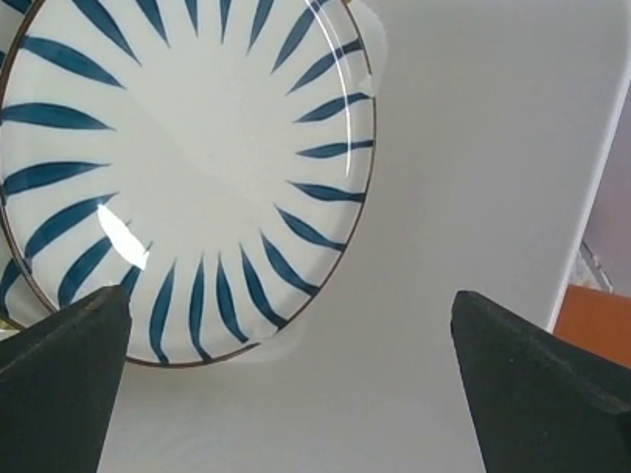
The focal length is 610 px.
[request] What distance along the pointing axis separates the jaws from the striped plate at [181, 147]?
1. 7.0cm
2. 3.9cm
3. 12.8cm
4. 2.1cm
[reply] 3
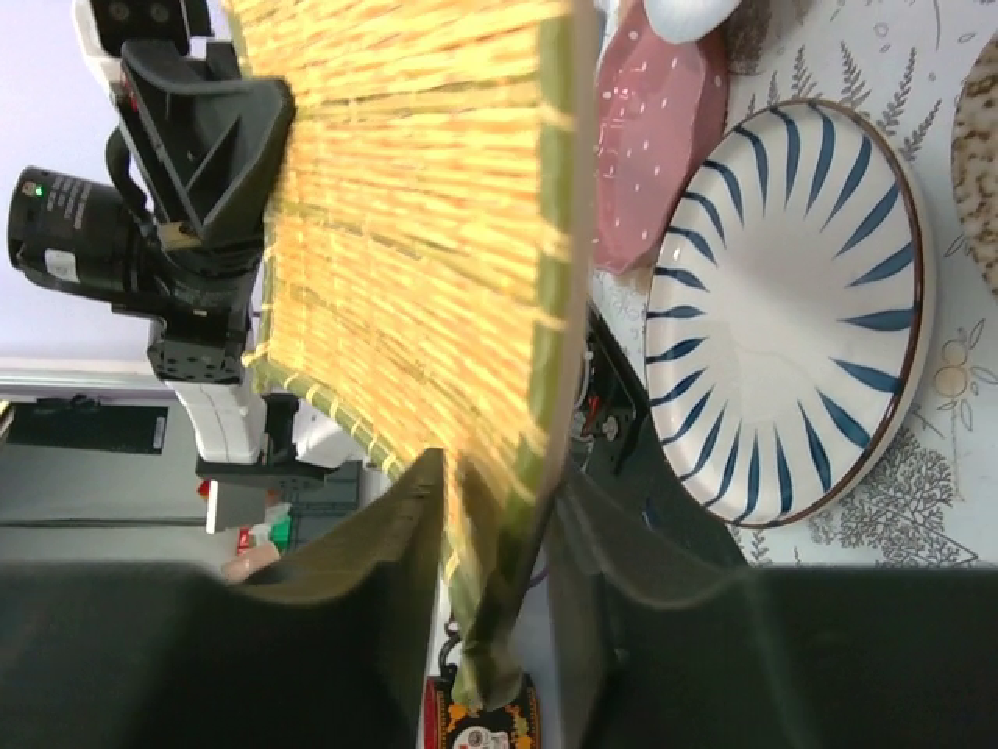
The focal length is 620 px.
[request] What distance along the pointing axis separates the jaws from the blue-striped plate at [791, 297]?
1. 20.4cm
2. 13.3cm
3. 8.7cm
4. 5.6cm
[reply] 2
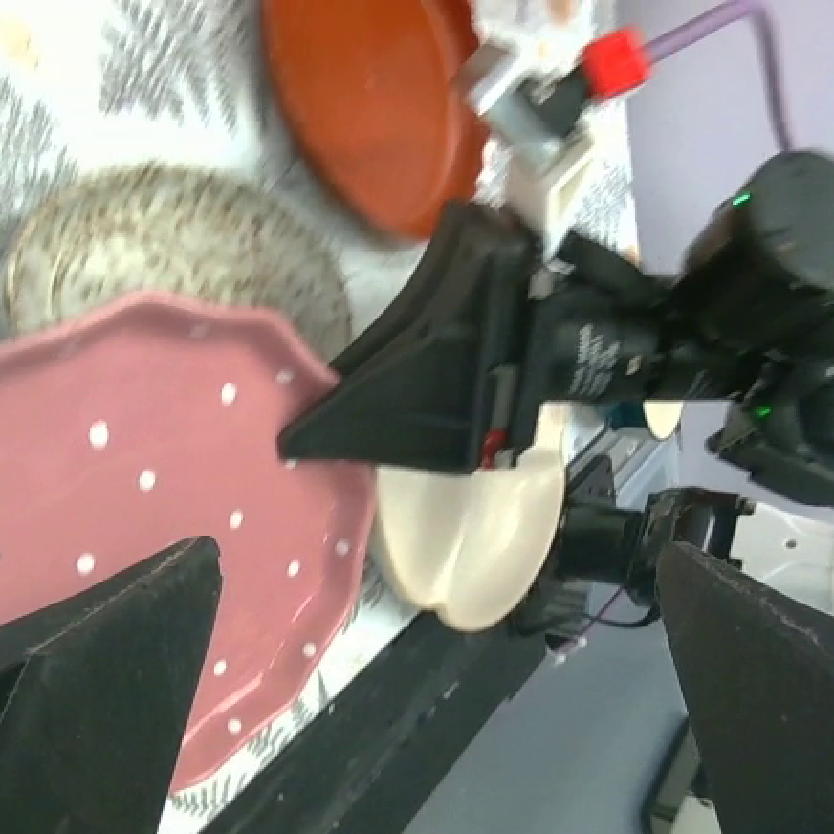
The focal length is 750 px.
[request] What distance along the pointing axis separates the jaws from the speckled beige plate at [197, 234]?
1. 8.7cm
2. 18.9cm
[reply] 2
